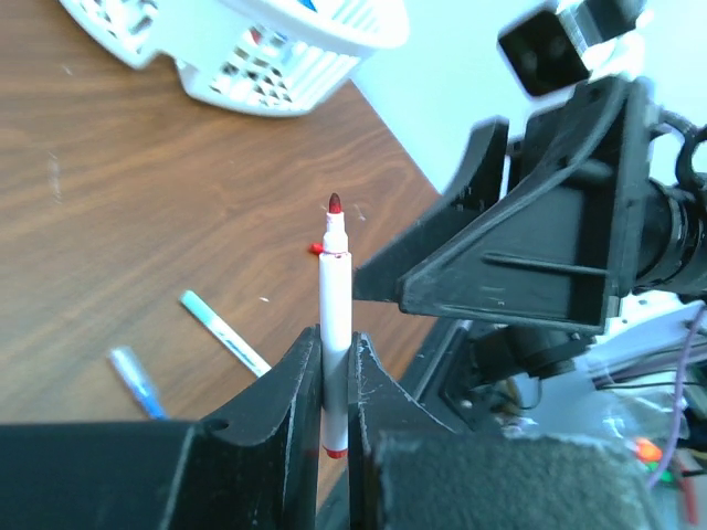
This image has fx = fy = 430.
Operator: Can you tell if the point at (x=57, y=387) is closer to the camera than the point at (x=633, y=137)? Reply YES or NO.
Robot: NO
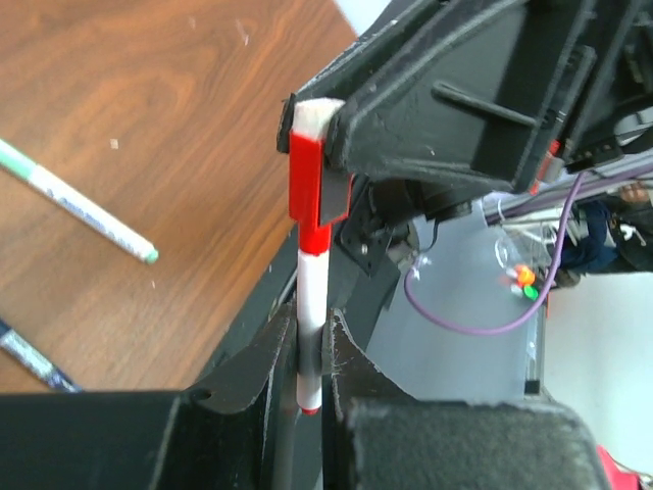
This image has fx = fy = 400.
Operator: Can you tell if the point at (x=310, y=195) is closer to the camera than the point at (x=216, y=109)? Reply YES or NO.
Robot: YES
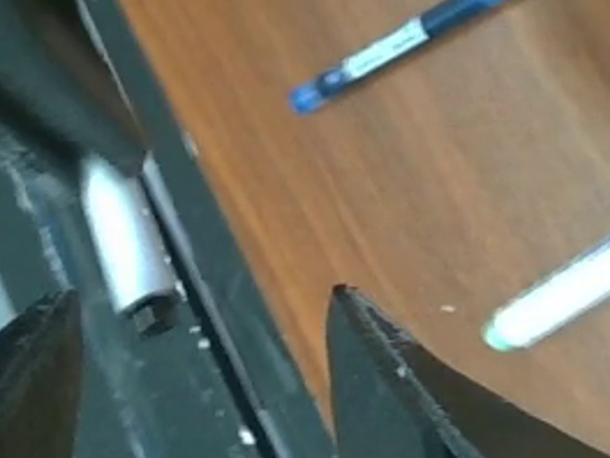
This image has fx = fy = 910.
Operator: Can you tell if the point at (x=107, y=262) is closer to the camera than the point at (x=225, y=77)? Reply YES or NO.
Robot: YES
